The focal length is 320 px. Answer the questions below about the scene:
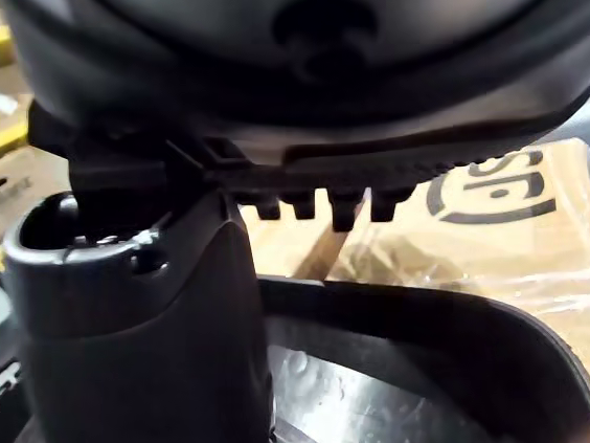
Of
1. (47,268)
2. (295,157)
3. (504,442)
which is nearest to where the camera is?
(47,268)

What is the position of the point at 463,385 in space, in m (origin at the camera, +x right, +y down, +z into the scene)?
(0.059, 0.057, 0.109)

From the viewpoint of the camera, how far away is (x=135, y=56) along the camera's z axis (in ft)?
0.136

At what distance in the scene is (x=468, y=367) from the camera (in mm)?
109

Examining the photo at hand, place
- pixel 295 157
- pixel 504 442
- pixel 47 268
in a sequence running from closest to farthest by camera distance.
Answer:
pixel 47 268 → pixel 295 157 → pixel 504 442

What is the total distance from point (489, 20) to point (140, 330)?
2.42 inches

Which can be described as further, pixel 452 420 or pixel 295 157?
pixel 452 420

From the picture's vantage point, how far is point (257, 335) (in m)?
0.077

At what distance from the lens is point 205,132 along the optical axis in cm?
5.0

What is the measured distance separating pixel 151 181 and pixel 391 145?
44 mm

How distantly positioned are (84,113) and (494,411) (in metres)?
0.132

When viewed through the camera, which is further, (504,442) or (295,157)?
(504,442)

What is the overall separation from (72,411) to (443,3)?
0.072 metres

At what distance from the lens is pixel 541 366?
77 mm

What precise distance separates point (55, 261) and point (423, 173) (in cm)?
6.7

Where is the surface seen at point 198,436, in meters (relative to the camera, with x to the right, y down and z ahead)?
(-0.017, 0.037, 0.053)

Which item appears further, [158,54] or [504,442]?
[504,442]

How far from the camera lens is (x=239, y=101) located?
4.7cm

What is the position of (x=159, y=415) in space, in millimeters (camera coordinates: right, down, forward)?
(-20, 28, 44)

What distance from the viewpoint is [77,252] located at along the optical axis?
0.037 metres

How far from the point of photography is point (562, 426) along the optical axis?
0.073m

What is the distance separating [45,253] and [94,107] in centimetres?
2.1

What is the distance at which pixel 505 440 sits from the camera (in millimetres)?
94
